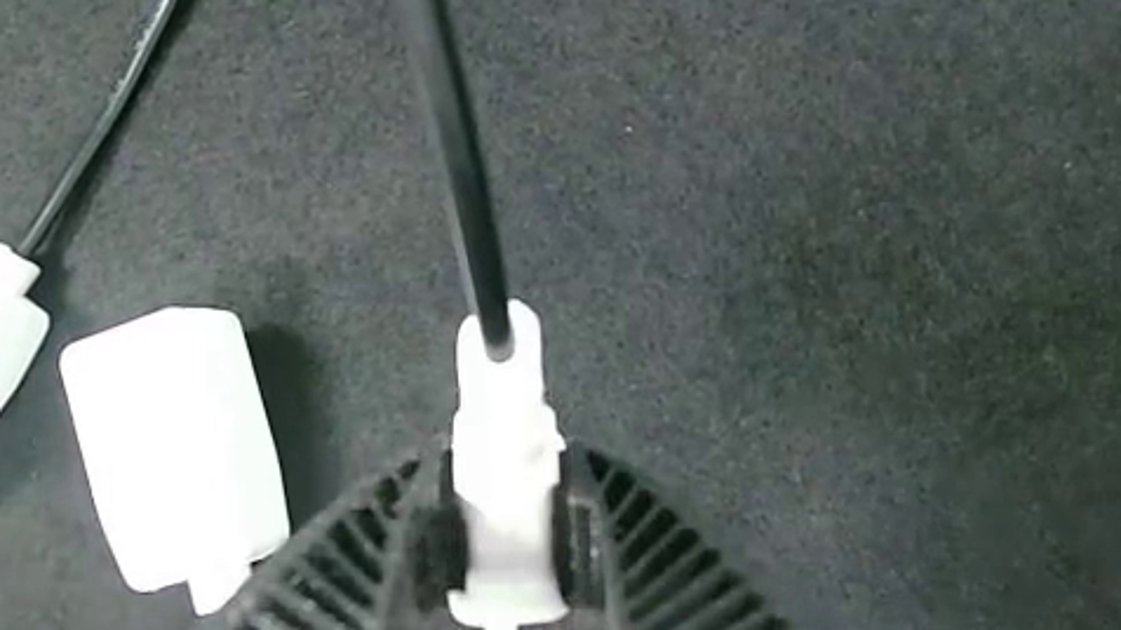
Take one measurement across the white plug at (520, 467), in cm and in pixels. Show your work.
Actual span ≈ 1.2 cm
Opposite edges: (455, 468), (558, 467)
Span in the image = √((558 - 455)² + (468 - 467)²) = 103 px
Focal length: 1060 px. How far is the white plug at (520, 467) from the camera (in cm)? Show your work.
Distance from the camera = focal length · actual span / span in the image = 1060 · 1.2 / 103 = 12.3 cm
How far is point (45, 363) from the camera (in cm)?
23.2
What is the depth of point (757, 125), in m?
0.190
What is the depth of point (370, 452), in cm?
20.3
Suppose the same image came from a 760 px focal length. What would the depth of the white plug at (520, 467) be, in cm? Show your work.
Distance from the camera = focal length · actual span / span in the image = 760 · 1.2 / 103 = 8.9 cm
